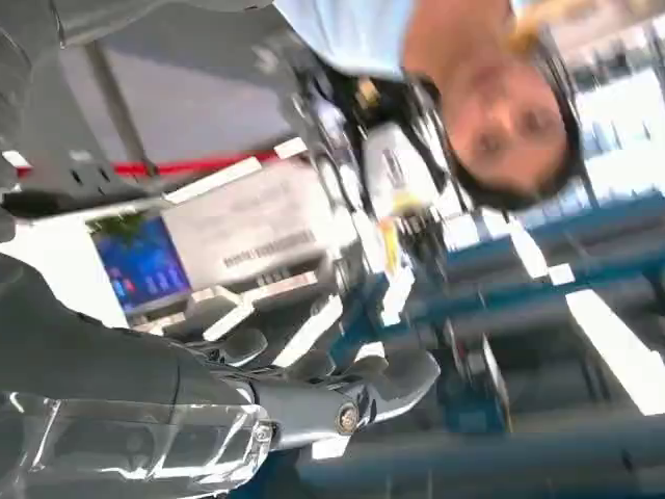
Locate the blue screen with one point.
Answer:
(136, 266)

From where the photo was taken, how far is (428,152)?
6.312 ft

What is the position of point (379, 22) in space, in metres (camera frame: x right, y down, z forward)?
(0.069, -0.336, 0.667)

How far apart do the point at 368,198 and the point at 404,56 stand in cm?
127.6

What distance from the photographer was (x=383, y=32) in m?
0.68

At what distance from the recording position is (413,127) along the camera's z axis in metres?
1.92

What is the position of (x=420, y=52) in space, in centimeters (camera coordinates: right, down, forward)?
(13.4, -30.3, 69.5)

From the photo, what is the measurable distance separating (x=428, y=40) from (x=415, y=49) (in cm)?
2.3

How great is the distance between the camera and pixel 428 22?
25.98 inches

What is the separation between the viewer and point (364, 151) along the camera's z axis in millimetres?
1928

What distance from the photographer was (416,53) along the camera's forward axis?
27.39 inches

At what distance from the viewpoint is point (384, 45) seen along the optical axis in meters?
0.69

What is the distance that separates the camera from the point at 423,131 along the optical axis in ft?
6.41
